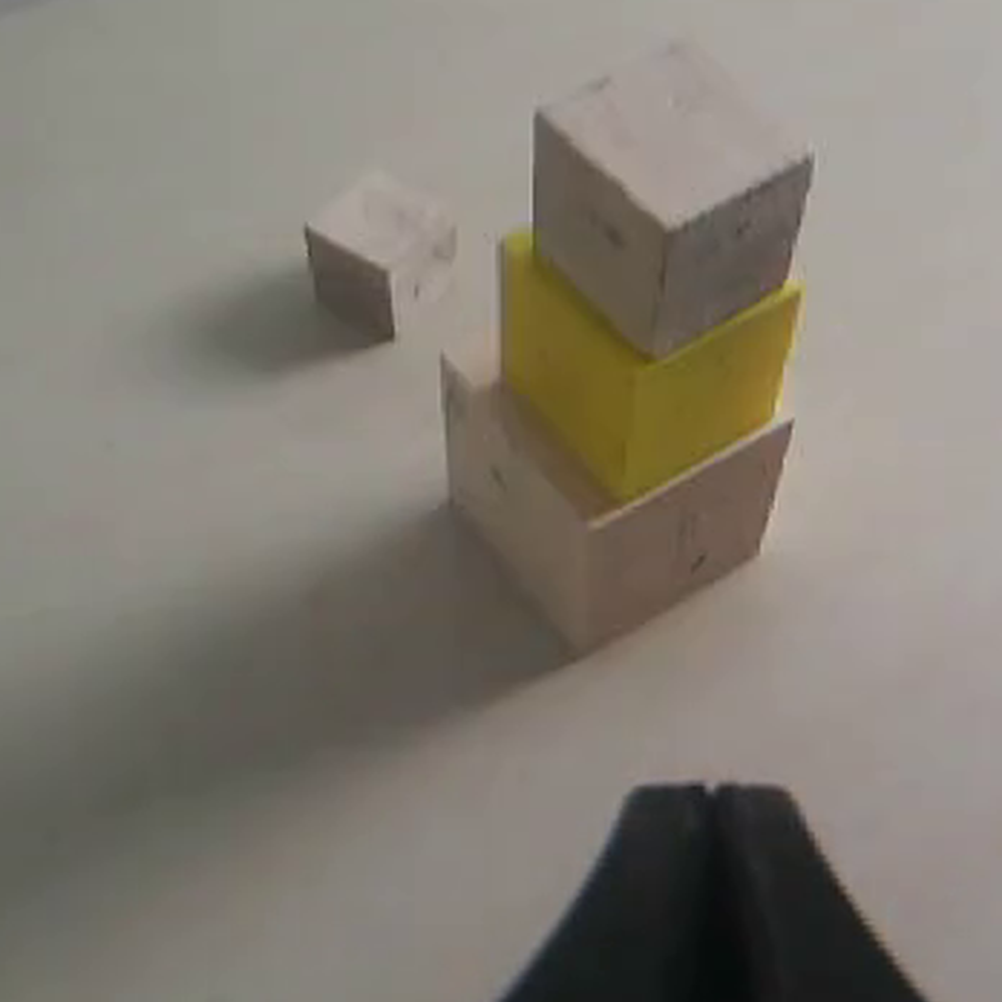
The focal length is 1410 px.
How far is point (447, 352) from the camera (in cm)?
43.5
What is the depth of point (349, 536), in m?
0.486
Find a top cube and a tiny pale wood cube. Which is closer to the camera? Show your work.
Top cube: at (672, 191), depth ≈ 33.0 cm
Tiny pale wood cube: at (384, 240), depth ≈ 51.7 cm
Depths: 33.0 < 51.7
Answer: top cube
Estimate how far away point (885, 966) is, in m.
0.088
